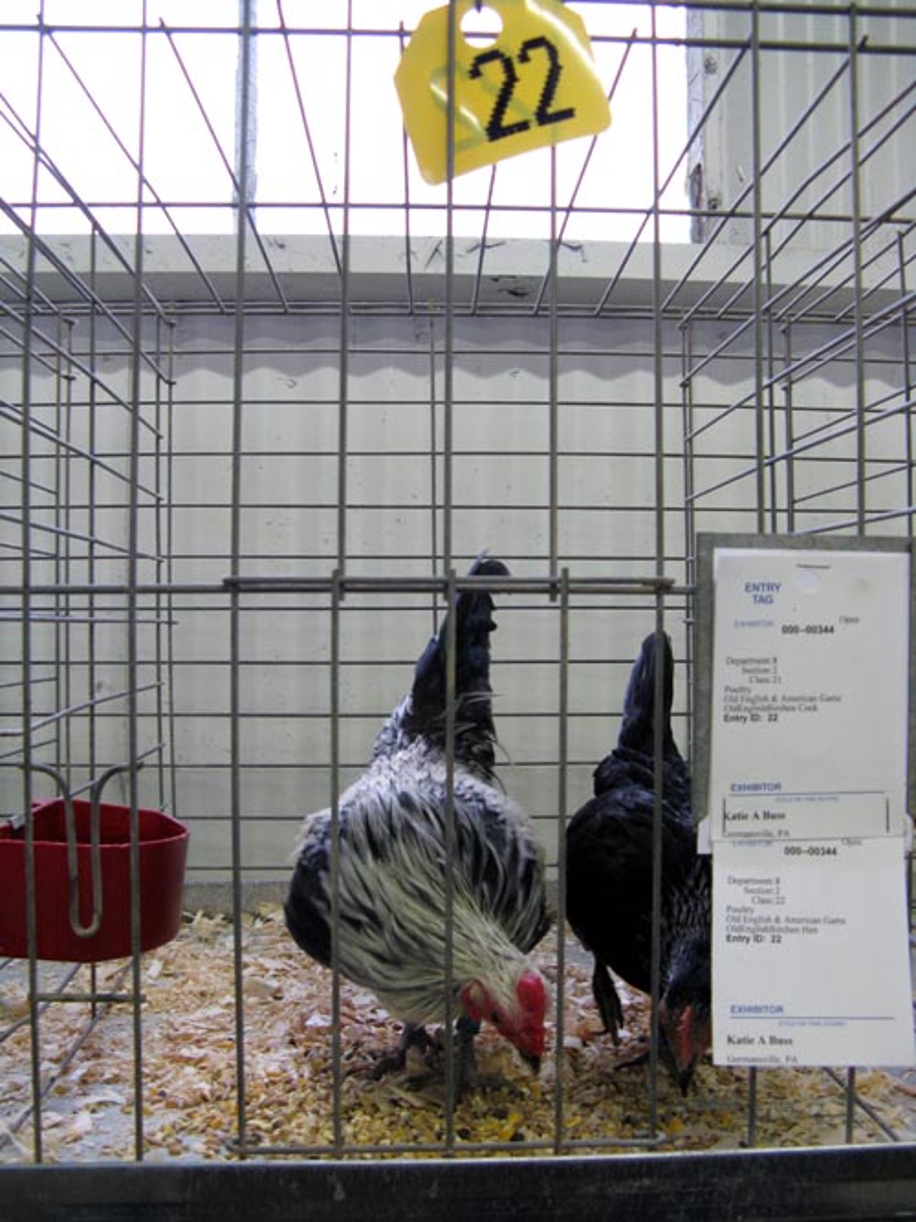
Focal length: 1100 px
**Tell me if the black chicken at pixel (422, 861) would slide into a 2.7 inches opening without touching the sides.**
no

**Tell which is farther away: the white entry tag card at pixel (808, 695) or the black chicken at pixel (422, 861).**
the black chicken

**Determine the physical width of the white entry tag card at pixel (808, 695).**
2.8 inches

